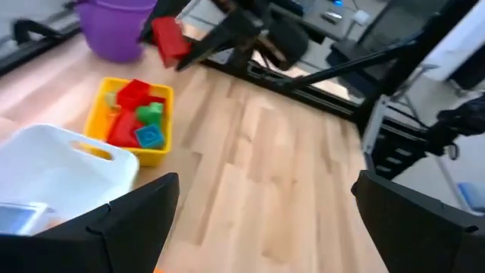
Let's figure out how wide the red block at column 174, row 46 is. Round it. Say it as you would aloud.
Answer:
One inch
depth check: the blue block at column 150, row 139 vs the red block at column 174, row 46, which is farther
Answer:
The blue block
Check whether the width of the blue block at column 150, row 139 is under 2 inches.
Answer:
Yes
